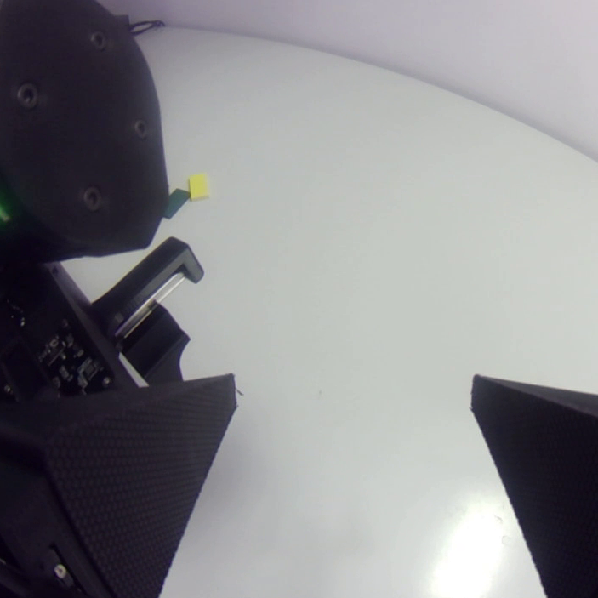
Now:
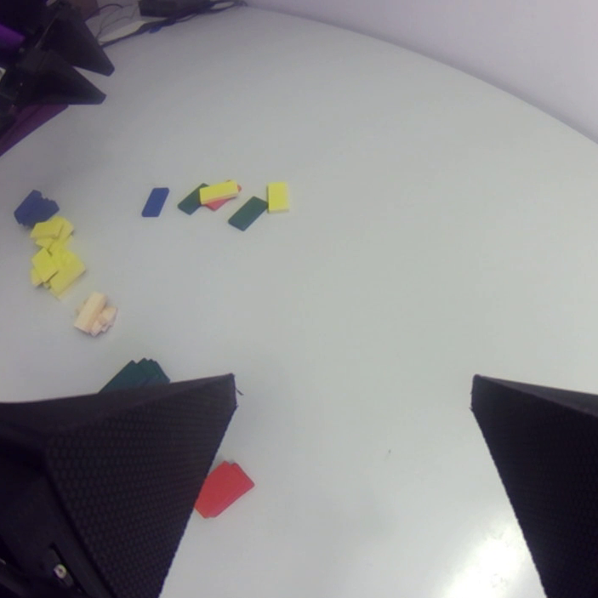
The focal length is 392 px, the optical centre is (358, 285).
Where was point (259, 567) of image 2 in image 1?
[212, 522]
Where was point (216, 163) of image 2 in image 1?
hidden
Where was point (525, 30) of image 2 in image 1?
[423, 17]
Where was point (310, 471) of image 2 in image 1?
[247, 420]
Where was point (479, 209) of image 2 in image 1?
[384, 177]
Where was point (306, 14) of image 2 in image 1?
[220, 28]
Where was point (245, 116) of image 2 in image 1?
[166, 123]
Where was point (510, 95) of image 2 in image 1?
[414, 79]
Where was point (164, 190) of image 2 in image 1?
hidden
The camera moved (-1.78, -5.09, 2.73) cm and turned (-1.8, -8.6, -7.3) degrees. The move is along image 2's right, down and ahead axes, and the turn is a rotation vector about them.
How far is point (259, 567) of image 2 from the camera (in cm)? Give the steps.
Same point in image 1: (212, 522)
Lens distortion: too large to triangulate
Depth by eye ≈ 21.2 cm
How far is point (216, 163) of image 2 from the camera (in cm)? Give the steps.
Same point in image 1: hidden, so can't triangulate
Depth by eye ≈ 43.2 cm
